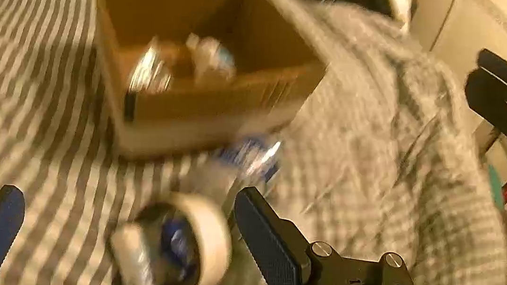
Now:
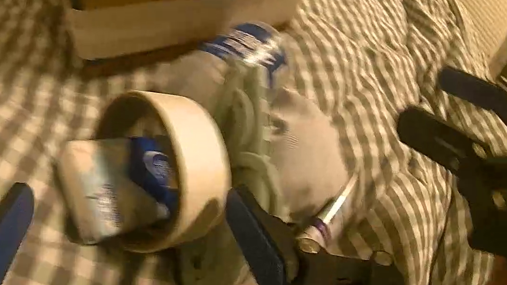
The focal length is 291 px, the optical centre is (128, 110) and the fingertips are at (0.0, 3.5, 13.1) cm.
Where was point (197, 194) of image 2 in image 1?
[209, 270]
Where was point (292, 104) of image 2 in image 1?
[279, 202]
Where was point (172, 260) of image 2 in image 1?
out of view
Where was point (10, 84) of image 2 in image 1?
[68, 171]
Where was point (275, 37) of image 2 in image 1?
[275, 145]
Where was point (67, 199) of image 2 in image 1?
[117, 265]
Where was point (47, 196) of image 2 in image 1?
[103, 263]
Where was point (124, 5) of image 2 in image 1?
[163, 123]
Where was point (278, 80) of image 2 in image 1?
[272, 183]
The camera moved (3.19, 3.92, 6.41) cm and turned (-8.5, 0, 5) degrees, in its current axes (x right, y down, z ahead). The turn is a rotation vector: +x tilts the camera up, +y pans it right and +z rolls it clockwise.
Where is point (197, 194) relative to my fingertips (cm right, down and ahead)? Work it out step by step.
Same point in image 1: (209, 270)
Lens distortion: too large to triangulate
Depth by eye ≈ 11.2 cm
Right of the camera ≈ 2.8 cm
Down from the camera ≈ 3.4 cm
Offset = (right, down, depth) − fingertips = (2.8, 3.4, 11.2) − (0.0, 3.5, 13.1) = (2.8, -0.1, -1.9) cm
Between the fingers? maybe
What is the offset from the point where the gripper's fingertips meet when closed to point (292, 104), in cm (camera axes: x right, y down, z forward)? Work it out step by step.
Same point in image 1: (279, 202)
Lens distortion: too large to triangulate
Depth by eye ≈ 15.5 cm
Right of the camera ≈ 9.8 cm
Down from the camera ≈ -0.3 cm
Offset = (right, down, depth) − fingertips = (9.8, -0.3, 15.5) − (0.0, 3.5, 13.1) = (9.8, -3.8, 2.4) cm
Between the fingers? no
